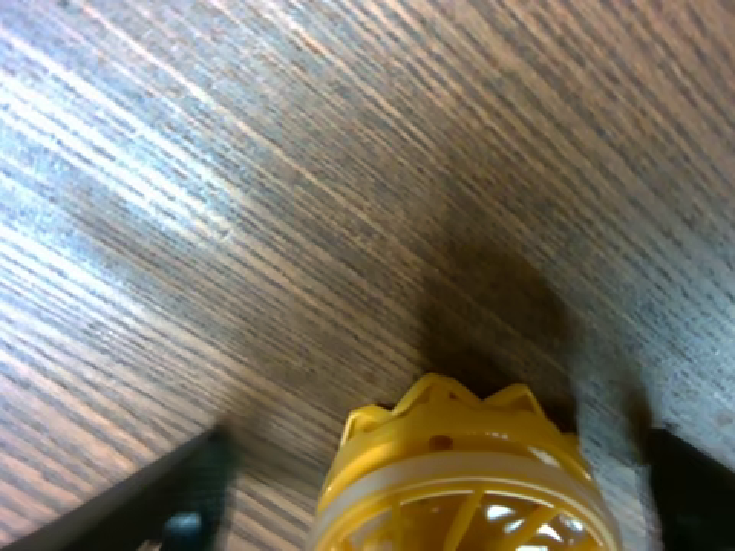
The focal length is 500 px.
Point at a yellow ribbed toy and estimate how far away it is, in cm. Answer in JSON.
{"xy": [460, 475], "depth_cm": 6.9}
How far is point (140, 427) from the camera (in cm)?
9.4
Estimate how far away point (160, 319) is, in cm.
8.4
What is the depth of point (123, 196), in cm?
7.4
